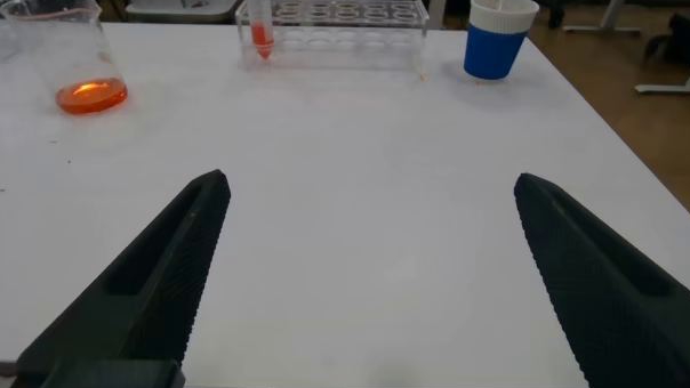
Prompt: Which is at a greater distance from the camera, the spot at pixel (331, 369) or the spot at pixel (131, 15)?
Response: the spot at pixel (131, 15)

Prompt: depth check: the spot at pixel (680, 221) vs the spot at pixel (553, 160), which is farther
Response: the spot at pixel (553, 160)

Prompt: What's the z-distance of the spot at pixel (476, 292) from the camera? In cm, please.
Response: roughly 26.3cm

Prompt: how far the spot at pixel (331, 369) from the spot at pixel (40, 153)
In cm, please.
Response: roughly 36.1cm

